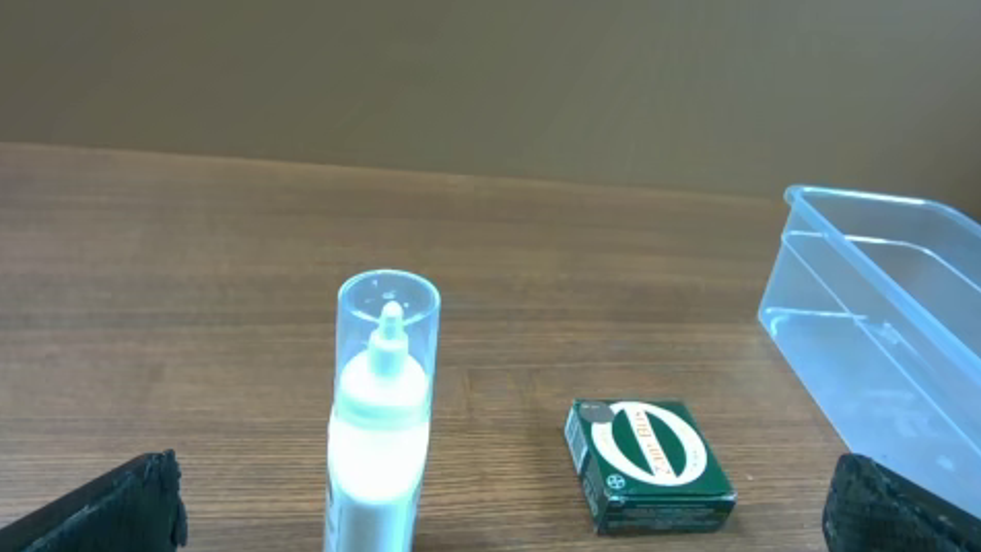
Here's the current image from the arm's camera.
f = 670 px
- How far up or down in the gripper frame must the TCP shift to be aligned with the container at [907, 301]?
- 95 millimeters down
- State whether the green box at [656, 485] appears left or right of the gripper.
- right
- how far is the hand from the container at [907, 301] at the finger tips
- 307 millimeters
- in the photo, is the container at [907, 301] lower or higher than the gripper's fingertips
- higher
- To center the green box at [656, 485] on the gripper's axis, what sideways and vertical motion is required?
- 67 millimeters right and 154 millimeters down
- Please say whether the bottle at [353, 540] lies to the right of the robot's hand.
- no
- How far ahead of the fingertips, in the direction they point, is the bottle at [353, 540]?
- 64 millimeters
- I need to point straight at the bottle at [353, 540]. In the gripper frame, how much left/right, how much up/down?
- 44 millimeters left and 86 millimeters down
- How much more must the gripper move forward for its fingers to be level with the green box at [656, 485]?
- 152 millimeters
